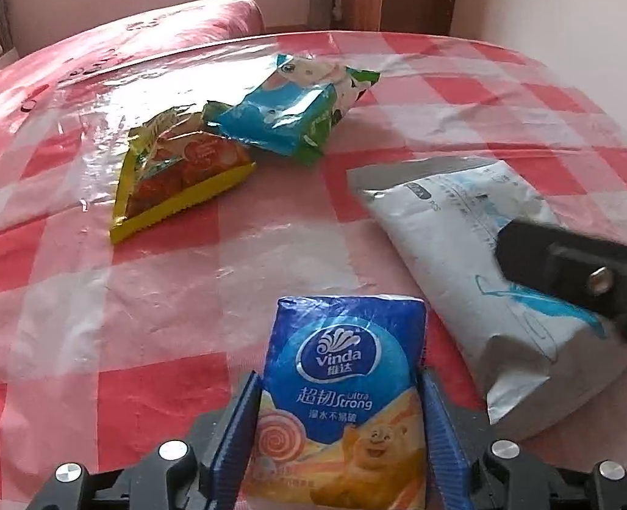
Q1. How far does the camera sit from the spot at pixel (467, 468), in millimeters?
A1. Roughly 66 millimeters

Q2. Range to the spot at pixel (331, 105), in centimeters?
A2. Roughly 21.2 centimeters

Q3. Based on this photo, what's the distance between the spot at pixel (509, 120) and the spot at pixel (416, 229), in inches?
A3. Roughly 7.1 inches

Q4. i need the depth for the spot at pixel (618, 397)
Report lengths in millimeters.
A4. Roughly 112 millimeters

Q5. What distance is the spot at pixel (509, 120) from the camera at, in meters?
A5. Roughly 0.251 meters

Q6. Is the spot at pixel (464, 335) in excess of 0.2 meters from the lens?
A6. No

